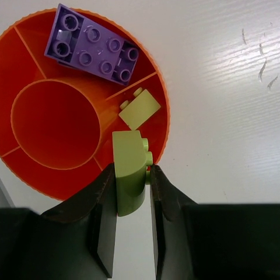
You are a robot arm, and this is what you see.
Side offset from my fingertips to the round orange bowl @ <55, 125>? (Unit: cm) Left by 7.0 cm
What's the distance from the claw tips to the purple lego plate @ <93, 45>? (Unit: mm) 85 mm
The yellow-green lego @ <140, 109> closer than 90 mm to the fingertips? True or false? True
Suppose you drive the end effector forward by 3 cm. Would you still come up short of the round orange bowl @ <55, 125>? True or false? True
